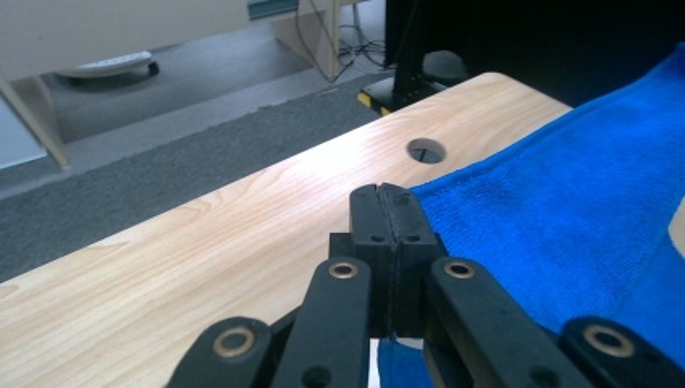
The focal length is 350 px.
Which is at a greater distance from the camera, pixel (306, 246) or pixel (46, 62)?
Pixel (46, 62)
what depth is pixel (42, 303) at
About 28.5 cm
I'd like the distance from the camera to pixel (244, 63).
About 175.8 cm
Which of pixel (377, 277) and pixel (251, 199) is at the front, depth-wise?
Pixel (377, 277)
From the camera, how far is pixel (84, 83)?
About 158.4 cm
